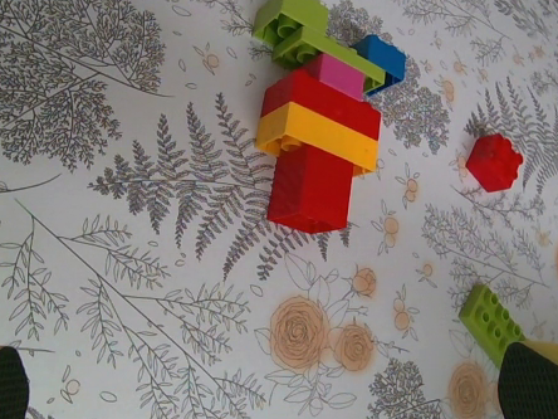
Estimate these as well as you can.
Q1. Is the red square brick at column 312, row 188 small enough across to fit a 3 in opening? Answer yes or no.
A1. Yes.

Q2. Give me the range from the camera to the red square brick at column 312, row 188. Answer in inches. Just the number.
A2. 10.1

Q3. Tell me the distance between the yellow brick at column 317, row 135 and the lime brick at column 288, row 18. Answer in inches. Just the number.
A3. 2.7

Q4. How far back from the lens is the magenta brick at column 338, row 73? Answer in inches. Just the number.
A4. 11.0

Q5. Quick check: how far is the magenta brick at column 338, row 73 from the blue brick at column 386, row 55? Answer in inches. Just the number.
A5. 1.8

